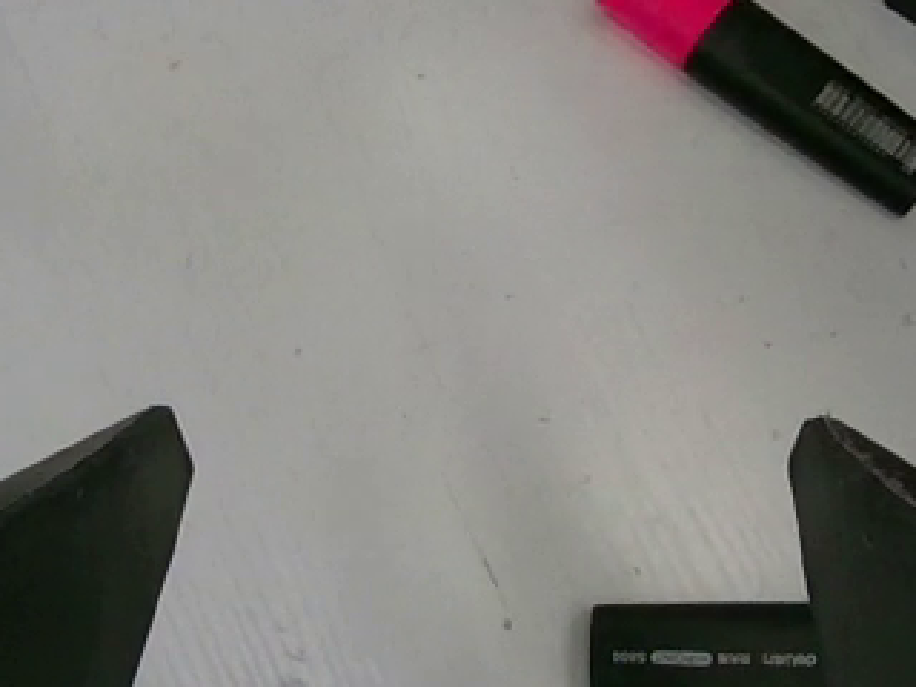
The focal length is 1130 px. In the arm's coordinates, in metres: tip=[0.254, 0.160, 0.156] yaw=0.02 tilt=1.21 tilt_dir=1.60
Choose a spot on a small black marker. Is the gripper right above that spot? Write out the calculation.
Small black marker: pixel (705, 659)
Spot straight below the gripper: (513, 561)
Error right in the image ~ 0.046 m
Error up in the image ~ -0.024 m
Image right, in the arm's axes = (cos(yaw), sin(yaw)) = (cos(0.02), sin(0.02)) = (1.000, 0.020)
Image up, in the arm's axes = (-sin(yaw), cos(yaw)) = (-0.020, 1.000)
Move = error right * image right + error up * image up = 0.046 * (1.000, 0.020) + (-0.024) * (-0.020, 1.000) = (0.046, -0.023) m
Goal = tip + move = (0.254, 0.160) + (0.046, -0.023) = (0.300, 0.137) m
Distance to move = sqrt(0.046**2 + (-0.023)**2) = 0.051 m
Lined up (within 0.02 m)? 0.051 >= 0.02, so no
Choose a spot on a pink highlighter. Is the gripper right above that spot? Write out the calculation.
Pink highlighter: pixel (762, 67)
Spot straight below the gripper: (513, 561)
Error right in the image ~ 0.067 m
Error up in the image ~ 0.129 m
Image right, in the arm's axes = (cos(yaw), sin(yaw)) = (cos(0.02), sin(0.02)) = (1.000, 0.020)
Image up, in the arm's axes = (-sin(yaw), cos(yaw)) = (-0.020, 1.000)
Move = error right * image right + error up * image up = 0.067 * (1.000, 0.020) + 0.129 * (-0.020, 1.000) = (0.064, 0.130) m
Goal = tip + move = (0.254, 0.160) + (0.064, 0.130) = (0.318, 0.290) m
Distance to move = sqrt(0.064**2 + 0.130**2) = 0.145 m
Lined up (within 0.02 m)? 0.145 >= 0.02, so no
